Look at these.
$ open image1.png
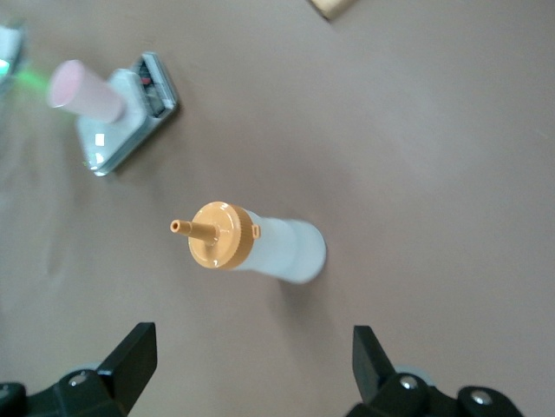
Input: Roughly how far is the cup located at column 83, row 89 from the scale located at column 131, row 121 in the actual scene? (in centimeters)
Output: 7.9 cm.
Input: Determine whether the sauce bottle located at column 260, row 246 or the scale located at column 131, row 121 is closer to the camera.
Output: The sauce bottle.
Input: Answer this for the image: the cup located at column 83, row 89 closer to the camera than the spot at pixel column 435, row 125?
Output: No.
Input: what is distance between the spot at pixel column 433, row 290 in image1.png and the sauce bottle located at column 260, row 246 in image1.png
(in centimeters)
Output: 18.0 cm.
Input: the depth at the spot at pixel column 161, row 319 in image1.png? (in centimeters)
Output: 48.0 cm.
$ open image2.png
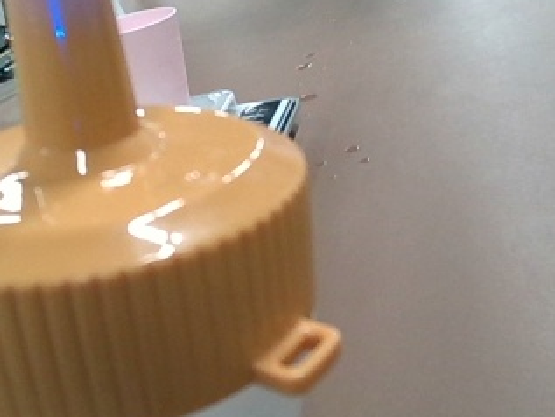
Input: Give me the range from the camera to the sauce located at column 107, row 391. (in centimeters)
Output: 6.6 cm.
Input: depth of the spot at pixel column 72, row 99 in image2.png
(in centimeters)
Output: 7.5 cm.
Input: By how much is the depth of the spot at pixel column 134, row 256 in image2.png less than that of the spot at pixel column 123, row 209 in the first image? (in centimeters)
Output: 50.4 cm.
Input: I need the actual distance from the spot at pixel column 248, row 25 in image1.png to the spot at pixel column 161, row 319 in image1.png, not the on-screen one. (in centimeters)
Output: 45.6 cm.
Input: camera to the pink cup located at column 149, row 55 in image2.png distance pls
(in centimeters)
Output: 49.2 cm.
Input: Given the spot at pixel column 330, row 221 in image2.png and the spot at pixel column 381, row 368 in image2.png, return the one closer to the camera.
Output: The spot at pixel column 381, row 368 in image2.png.
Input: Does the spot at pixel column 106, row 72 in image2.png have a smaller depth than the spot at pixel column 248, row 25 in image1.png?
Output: Yes.
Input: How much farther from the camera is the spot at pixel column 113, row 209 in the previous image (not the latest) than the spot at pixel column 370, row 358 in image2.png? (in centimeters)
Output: 27.6 cm.
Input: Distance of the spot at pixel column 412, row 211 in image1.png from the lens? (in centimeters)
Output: 34.5 cm.
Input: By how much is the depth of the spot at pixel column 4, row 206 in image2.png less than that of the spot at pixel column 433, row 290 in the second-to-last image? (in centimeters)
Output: 25.3 cm.
